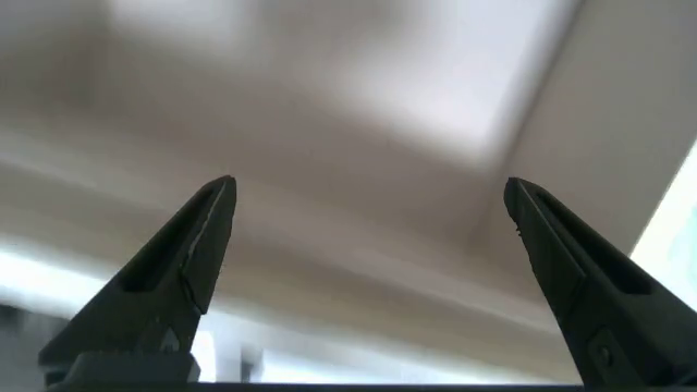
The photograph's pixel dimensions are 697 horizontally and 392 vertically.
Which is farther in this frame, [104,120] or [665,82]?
[104,120]

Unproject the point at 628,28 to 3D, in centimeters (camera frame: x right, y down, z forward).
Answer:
(17.8, -10.6, 22.2)

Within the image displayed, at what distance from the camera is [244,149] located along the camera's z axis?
28.0cm

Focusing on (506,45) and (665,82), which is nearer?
(665,82)

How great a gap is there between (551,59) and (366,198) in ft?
0.610

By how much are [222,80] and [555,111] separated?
246 mm

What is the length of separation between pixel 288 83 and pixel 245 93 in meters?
0.033

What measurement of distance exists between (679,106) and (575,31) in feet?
0.391

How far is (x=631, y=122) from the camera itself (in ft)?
0.656

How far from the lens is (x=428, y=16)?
10.58 inches

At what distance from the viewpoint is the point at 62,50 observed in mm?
223

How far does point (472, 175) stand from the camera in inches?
12.04

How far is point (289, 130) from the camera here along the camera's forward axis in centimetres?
27.7

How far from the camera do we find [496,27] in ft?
0.899

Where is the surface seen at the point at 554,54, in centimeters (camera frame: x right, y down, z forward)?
(16.5, -11.2, 28.0)

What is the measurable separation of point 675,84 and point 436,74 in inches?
5.78

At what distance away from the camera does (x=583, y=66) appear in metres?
0.247

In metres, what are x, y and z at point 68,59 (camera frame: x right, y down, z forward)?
(-0.180, -0.089, 0.228)

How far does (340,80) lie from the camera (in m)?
0.272

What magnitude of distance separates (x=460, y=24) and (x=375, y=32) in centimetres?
6.6
